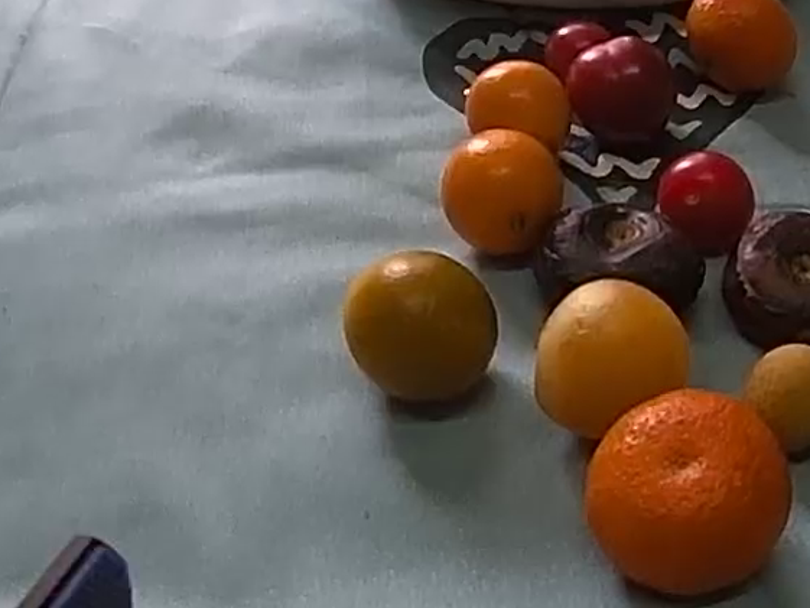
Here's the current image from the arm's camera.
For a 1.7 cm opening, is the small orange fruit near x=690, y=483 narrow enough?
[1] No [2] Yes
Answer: [1] No
